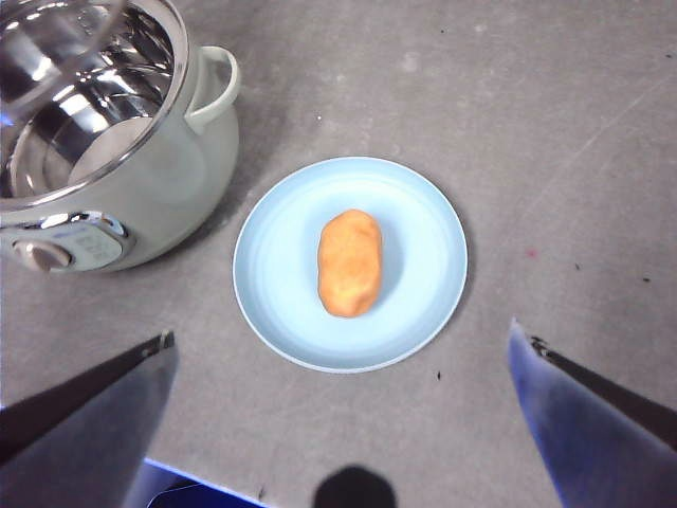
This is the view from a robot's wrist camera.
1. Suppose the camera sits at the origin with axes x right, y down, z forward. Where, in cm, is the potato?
(0.4, 0.8, 36.5)
